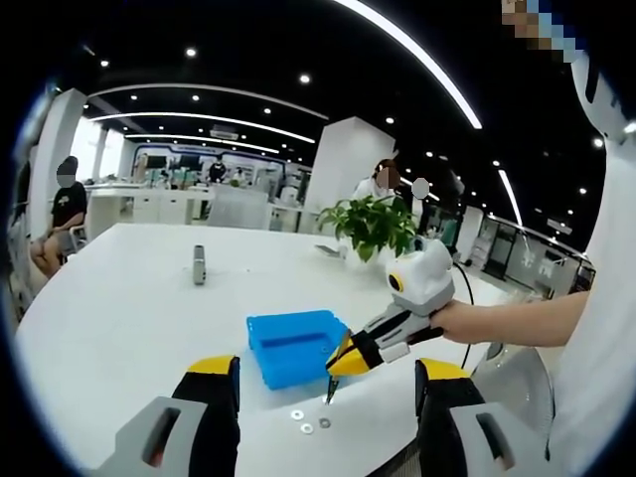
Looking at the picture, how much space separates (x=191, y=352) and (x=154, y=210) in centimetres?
244.1

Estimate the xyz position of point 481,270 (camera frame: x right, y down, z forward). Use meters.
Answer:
(4.311, 0.375, 4.819)

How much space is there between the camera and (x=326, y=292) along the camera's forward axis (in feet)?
1.982

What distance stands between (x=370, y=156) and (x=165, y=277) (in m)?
3.308

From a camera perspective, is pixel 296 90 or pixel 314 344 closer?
pixel 314 344

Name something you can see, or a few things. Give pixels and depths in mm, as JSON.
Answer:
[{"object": "container", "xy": [295, 346], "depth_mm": 351}]

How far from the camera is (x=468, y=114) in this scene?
4.958ft

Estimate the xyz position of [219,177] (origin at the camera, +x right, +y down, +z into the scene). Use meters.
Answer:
(-2.724, -1.981, 4.394)

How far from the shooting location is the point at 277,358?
12.20 inches

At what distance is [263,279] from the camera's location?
0.582 metres

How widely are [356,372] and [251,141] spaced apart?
564.2 cm

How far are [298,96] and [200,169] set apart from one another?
9.921ft

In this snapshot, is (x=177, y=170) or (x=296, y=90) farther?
(x=177, y=170)

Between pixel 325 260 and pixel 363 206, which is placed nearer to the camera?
pixel 363 206

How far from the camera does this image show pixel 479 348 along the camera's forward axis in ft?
1.446

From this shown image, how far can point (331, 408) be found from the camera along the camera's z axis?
238mm

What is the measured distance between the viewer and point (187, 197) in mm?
1966

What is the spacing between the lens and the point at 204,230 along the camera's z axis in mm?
898
